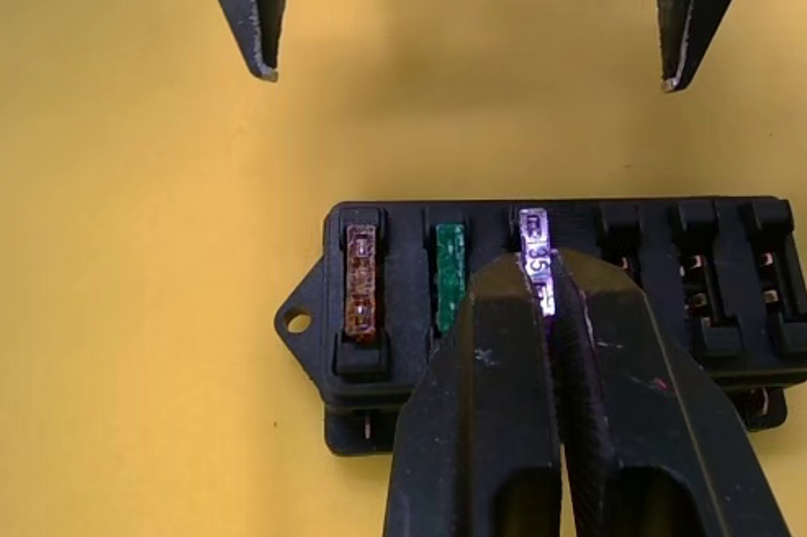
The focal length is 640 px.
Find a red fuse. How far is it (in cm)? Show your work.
Pixel: (359, 302)
Opposite edges: (360, 225), (360, 342)
Apparent size = 342 - 225 = 117 px
Actual size ≈ 2.1 cm
Depth = focal length · actual size / apparent size = 640 · 2.1 / 117 = 11.5 cm
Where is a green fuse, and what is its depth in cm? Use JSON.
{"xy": [450, 234], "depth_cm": 11.6}
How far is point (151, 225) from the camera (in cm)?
13.1
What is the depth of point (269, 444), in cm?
11.8
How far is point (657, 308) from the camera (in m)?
0.115
